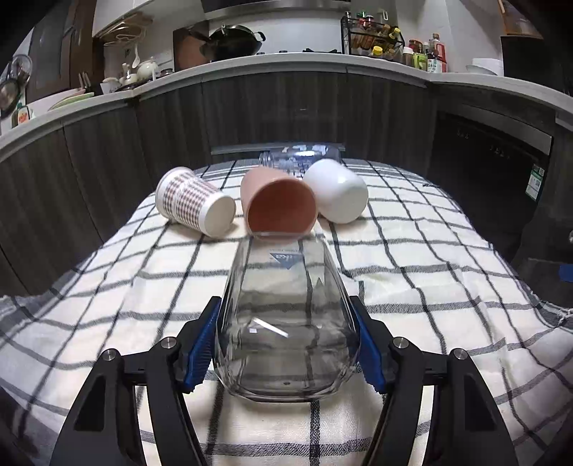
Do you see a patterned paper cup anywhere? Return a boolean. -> True
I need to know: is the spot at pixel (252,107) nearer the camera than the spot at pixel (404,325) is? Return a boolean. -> False
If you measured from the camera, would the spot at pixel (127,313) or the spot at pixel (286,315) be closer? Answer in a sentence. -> Of the spot at pixel (127,313) and the spot at pixel (286,315), nearest the camera position is the spot at pixel (286,315).
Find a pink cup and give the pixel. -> (278,206)
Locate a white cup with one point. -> (337,197)
